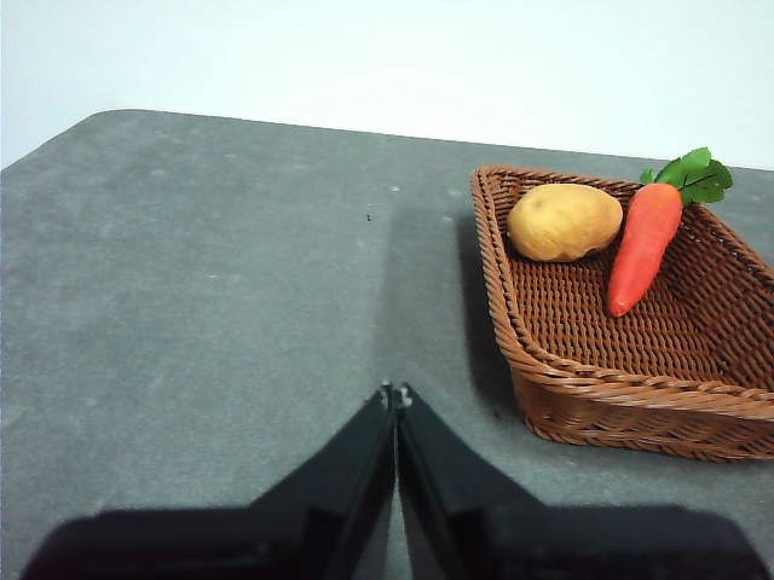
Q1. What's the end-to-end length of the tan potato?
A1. About 86 millimeters.

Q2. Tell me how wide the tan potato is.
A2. About 60 millimeters.

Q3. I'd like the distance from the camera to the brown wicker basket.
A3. About 236 millimeters.

